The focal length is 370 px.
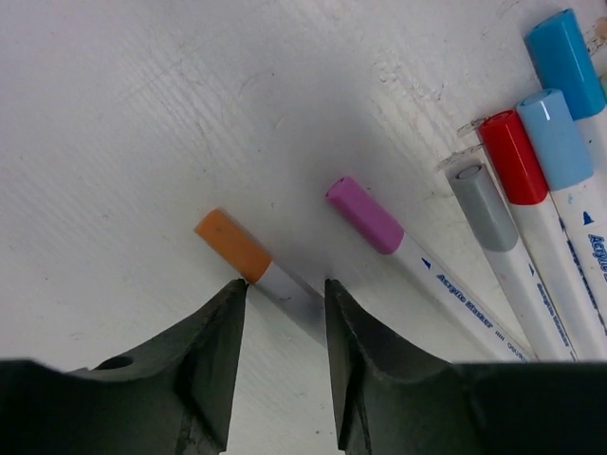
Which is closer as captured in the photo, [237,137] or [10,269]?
[237,137]

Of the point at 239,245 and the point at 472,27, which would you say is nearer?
the point at 472,27

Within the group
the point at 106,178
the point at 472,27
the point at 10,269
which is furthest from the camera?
the point at 10,269

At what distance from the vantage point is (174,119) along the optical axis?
0.13 metres

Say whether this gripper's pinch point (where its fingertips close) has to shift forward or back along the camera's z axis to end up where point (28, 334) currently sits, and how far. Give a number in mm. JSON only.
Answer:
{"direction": "forward", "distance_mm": 28}

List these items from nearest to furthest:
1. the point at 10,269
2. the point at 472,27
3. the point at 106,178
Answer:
the point at 472,27 < the point at 106,178 < the point at 10,269

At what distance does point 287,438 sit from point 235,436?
2.7cm

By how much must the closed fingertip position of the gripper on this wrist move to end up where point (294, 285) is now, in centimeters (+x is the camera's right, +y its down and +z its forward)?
(0.2, -0.2, 0.4)

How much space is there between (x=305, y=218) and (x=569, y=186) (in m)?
0.09

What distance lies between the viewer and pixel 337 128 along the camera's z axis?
5.03 inches

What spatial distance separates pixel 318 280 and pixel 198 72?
8.8 cm

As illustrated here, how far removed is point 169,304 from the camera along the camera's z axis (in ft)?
0.53

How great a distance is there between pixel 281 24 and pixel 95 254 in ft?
0.39

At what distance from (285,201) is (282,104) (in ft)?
0.11

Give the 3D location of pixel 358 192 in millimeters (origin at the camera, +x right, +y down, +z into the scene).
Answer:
(17, -13, 131)

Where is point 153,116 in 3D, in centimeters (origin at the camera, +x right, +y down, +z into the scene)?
(-5.6, -4.1, 13.2)

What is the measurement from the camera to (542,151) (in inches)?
4.53

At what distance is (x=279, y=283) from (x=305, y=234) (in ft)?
0.08

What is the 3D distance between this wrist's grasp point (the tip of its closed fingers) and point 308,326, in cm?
2.1

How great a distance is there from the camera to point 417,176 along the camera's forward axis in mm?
131

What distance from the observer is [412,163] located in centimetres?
13.0

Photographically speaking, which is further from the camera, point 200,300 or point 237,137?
point 200,300

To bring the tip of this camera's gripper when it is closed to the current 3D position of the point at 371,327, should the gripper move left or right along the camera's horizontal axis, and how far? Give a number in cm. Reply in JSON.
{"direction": "right", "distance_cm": 2.5}

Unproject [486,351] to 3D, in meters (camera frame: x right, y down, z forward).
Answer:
(0.073, 0.050, 0.152)

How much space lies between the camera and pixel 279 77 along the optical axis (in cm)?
12.3

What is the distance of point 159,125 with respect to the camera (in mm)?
133

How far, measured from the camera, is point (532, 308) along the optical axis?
5.48 inches
